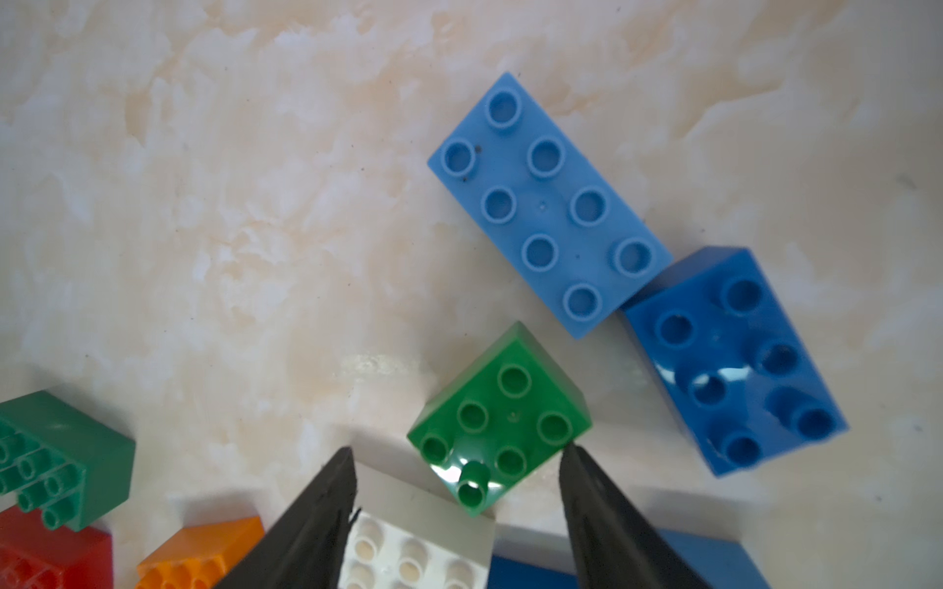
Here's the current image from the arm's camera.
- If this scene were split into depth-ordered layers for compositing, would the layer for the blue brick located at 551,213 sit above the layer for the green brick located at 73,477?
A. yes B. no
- A
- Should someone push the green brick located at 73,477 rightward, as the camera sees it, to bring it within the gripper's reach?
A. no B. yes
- B
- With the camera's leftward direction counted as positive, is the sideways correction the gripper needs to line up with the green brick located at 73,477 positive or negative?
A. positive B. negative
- A
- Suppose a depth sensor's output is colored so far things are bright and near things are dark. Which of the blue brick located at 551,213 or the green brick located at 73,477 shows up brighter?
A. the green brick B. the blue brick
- A
